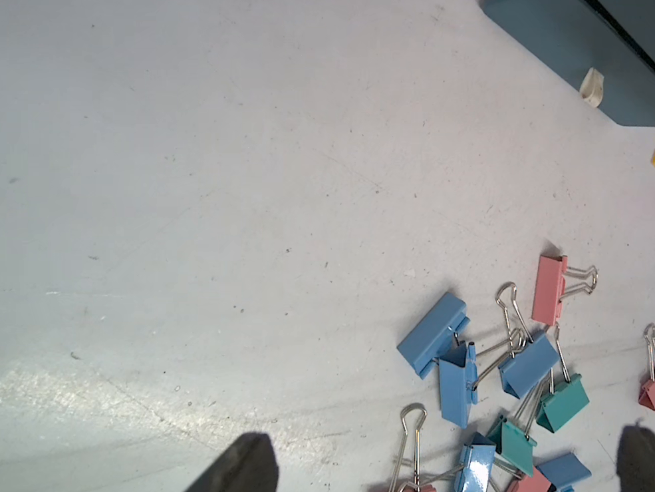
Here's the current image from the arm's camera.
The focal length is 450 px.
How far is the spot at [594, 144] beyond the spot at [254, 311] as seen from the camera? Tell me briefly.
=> By about 8.1 cm.
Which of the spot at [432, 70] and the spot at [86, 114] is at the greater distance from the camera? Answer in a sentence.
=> The spot at [432, 70] is more distant.
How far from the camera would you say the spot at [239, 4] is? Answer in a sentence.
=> The camera is 22.3 cm from the spot at [239, 4].
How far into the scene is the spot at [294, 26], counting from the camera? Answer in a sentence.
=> It's about 23.4 cm away.
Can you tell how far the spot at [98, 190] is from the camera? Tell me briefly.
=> Close to 22.3 cm.
